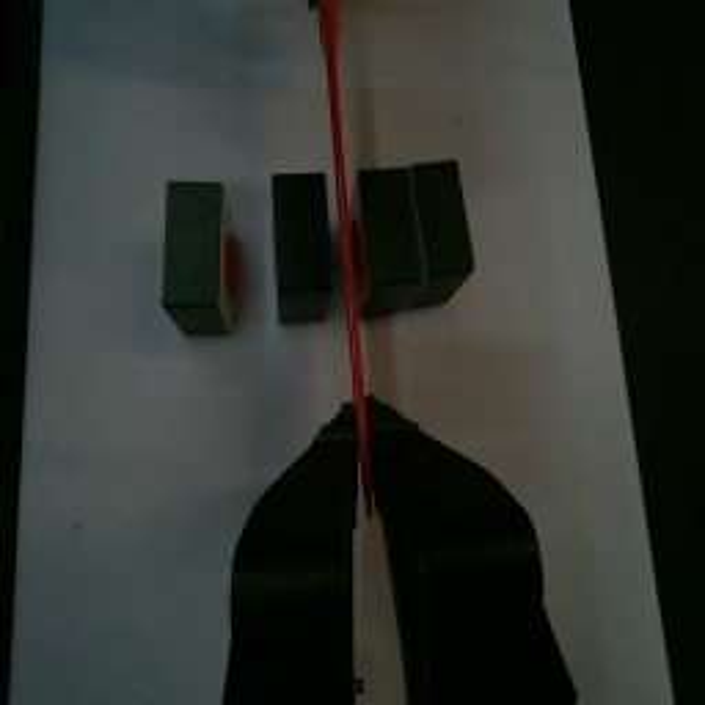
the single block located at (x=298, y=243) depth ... 0.138 metres
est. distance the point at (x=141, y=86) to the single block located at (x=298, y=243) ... 0.098 metres
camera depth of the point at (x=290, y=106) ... 0.180 metres
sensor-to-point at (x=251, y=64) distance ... 0.181 metres
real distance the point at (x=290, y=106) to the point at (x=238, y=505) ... 0.124 metres
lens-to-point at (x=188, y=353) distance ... 0.161 metres
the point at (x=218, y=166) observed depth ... 0.173 metres
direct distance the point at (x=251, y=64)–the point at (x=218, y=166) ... 0.038 metres
